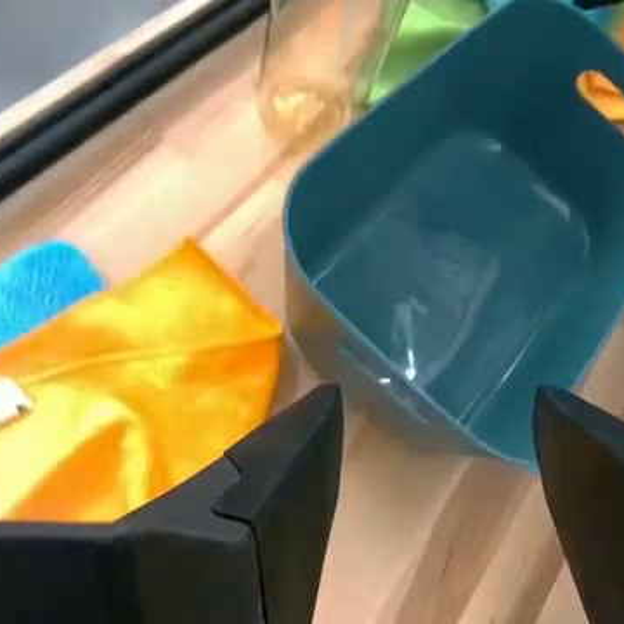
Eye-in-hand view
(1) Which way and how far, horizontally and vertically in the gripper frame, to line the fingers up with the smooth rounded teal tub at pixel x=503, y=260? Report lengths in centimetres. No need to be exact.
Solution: right by 7, then down by 5
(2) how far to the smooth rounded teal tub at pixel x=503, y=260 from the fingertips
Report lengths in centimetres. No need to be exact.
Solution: 33
